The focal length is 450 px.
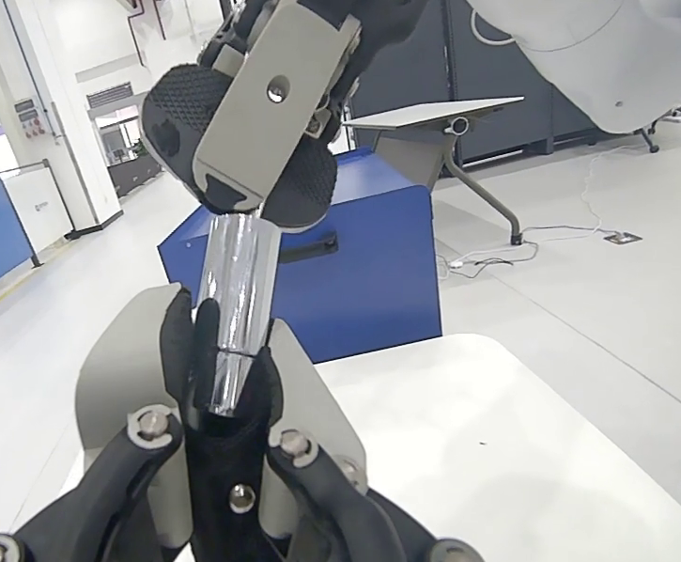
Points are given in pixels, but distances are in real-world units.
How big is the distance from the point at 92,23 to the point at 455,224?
243.02 inches

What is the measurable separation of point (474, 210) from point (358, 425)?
123.55 inches

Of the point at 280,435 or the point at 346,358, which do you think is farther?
the point at 346,358

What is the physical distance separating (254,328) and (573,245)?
277.1cm

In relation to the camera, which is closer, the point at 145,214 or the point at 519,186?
the point at 519,186

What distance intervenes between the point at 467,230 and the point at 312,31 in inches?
122.74

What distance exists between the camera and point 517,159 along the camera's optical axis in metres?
4.602

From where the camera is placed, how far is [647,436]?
52.26 inches

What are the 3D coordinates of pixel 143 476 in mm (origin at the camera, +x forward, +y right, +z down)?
(72, -34, 35)

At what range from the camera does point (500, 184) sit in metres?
3.948

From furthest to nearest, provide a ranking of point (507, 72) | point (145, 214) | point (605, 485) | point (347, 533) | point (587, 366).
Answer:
point (145, 214)
point (507, 72)
point (587, 366)
point (605, 485)
point (347, 533)

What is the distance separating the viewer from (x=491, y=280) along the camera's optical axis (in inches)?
94.46

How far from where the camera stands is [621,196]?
319.0 centimetres

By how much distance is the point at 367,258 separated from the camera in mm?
702

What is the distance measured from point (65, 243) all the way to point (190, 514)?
22.153ft

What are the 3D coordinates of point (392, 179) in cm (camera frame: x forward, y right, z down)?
(77.8, 7.9, -16.1)

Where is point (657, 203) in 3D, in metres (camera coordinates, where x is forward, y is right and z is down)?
(2.965, 1.751, -0.423)

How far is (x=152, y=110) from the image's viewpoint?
118 mm

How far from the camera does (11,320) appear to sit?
313.1cm

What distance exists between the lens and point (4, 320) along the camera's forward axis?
3.172m

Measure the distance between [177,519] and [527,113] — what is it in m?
4.857

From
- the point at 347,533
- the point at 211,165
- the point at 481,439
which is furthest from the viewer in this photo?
the point at 481,439

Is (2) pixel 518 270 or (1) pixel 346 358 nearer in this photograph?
(1) pixel 346 358
